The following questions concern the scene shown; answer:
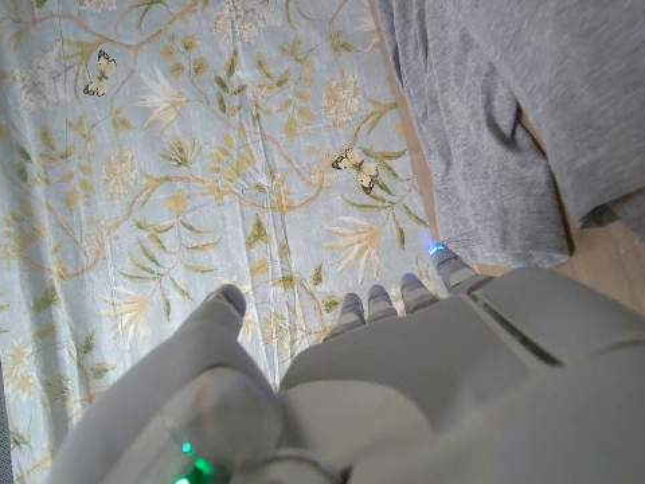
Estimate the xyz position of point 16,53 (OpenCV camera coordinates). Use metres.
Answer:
(-0.599, -0.341, 0.653)

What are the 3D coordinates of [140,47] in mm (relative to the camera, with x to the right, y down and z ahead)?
(-345, -341, 614)

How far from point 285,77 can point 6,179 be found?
22.43 inches

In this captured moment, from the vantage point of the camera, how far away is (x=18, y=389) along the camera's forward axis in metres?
0.591

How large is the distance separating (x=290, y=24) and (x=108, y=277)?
1.787ft

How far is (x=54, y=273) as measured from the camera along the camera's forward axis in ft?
1.971

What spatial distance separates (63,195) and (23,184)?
86 mm

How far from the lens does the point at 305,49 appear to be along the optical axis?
559 millimetres

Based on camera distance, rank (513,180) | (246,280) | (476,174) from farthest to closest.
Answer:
1. (246,280)
2. (476,174)
3. (513,180)

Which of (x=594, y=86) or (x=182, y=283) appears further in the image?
(x=182, y=283)

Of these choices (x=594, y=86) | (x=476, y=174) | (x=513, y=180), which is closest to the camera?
(x=594, y=86)

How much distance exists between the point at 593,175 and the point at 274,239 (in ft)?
1.555

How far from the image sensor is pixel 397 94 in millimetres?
503

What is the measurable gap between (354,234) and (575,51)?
0.417 m

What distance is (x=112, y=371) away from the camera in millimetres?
568

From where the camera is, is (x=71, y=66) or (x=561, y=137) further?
(x=71, y=66)

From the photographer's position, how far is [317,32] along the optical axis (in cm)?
55.8

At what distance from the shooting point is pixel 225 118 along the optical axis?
0.574 meters

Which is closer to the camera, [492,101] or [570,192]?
[570,192]

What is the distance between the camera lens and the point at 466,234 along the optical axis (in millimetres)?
299

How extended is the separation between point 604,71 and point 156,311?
635 mm

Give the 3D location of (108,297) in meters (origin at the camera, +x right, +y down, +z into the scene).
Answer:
(-0.389, 0.095, 0.581)

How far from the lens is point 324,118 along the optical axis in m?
0.543
